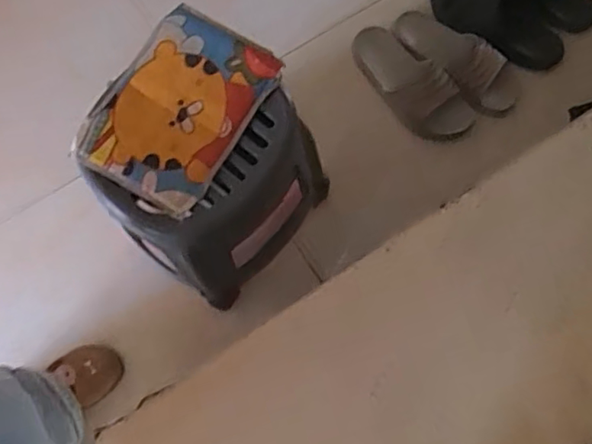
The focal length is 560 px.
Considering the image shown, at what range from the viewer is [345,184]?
112.7 centimetres

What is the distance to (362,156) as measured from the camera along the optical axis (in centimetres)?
111.2

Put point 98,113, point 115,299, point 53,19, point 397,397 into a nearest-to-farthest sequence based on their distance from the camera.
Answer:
point 397,397 < point 98,113 < point 115,299 < point 53,19

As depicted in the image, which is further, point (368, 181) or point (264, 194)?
point (368, 181)

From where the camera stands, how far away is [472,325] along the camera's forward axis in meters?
0.60

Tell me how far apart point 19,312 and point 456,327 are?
0.78 m

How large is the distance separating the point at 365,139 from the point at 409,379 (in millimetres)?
601

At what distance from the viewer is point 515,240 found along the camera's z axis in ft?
2.02

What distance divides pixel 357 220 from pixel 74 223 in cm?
54.0

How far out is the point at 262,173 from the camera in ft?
2.30

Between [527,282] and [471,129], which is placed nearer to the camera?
[527,282]

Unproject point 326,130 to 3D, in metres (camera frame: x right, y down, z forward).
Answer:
(0.060, -0.180, 1.102)

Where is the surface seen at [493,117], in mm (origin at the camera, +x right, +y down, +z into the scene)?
(377, -199, 1071)

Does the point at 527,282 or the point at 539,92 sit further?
the point at 539,92

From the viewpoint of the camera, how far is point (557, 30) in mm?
1114

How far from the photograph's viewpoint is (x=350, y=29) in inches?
45.97

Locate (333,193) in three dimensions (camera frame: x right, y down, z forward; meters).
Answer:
(0.076, -0.057, 1.133)

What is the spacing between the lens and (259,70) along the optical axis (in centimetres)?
71.1

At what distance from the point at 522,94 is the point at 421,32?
0.23 m

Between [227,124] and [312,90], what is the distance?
17.01 inches

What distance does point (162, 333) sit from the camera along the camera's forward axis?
1028 mm

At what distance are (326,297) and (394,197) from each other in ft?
1.77

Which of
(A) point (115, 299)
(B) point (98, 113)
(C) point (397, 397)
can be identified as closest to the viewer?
(C) point (397, 397)
